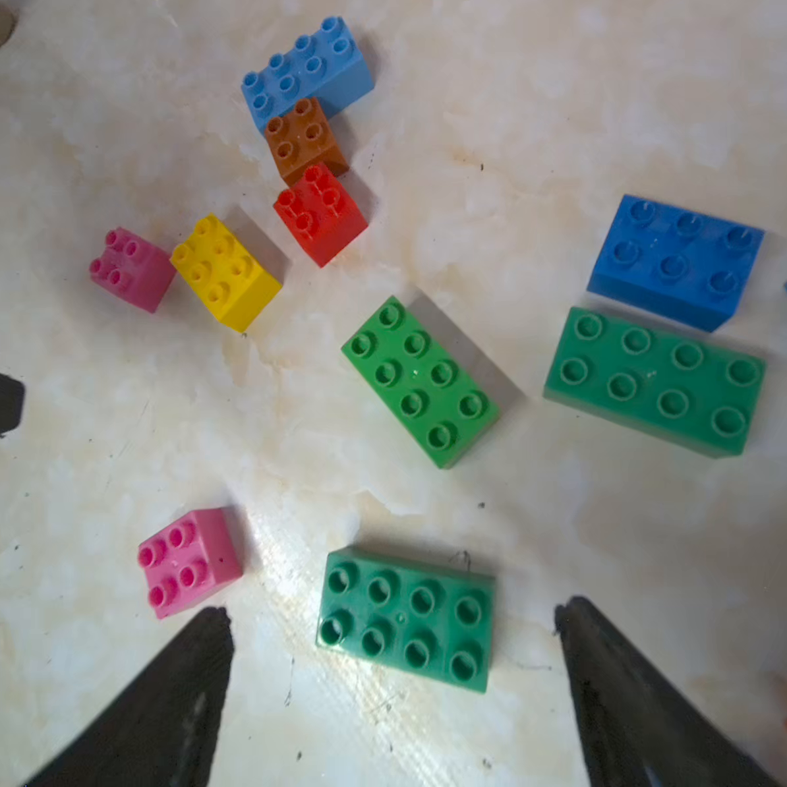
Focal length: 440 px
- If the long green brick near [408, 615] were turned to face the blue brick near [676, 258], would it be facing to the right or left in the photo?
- Right
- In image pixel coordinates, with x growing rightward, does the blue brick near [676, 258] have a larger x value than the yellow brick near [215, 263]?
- Yes
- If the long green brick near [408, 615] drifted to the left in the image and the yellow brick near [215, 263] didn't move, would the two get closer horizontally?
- Yes
